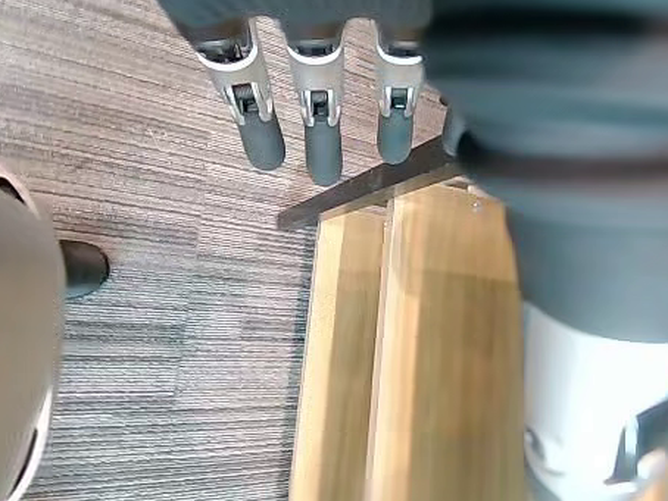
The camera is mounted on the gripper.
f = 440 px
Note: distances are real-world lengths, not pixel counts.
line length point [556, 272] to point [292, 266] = 21.8 inches
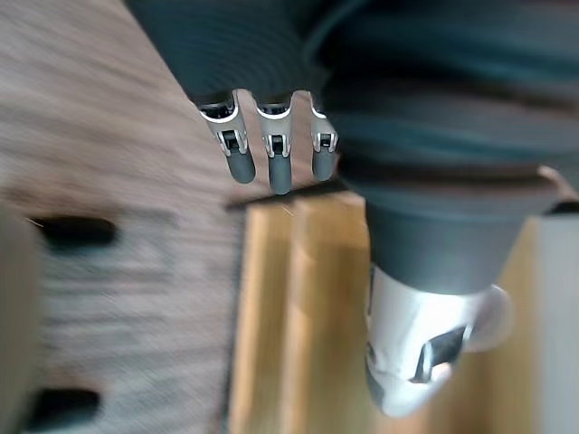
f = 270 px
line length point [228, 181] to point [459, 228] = 24.4 inches
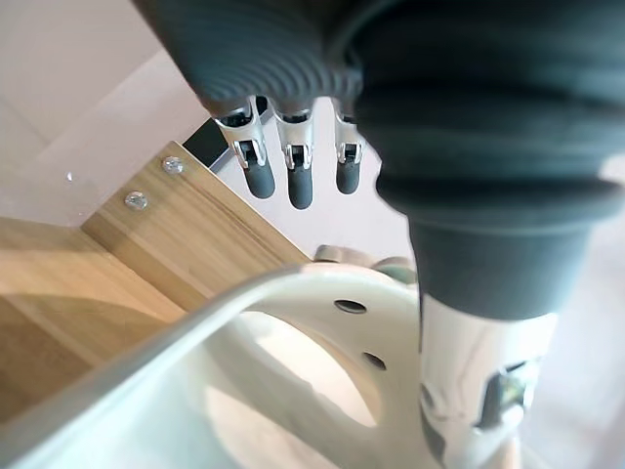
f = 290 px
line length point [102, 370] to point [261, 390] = 2.7 inches
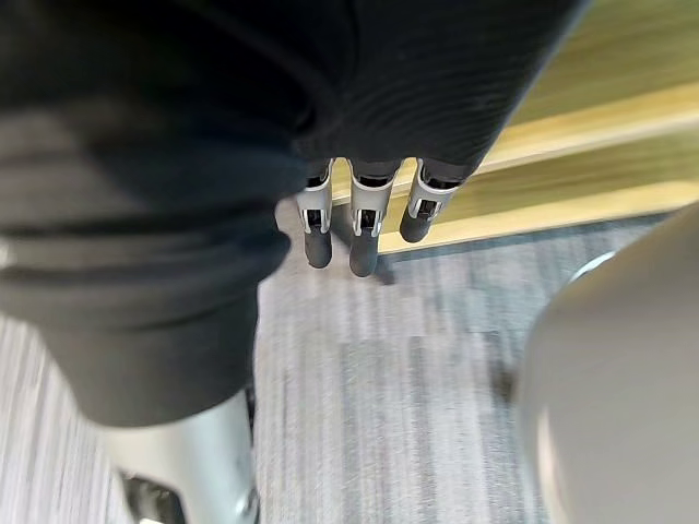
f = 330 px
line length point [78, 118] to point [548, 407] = 8.9 inches
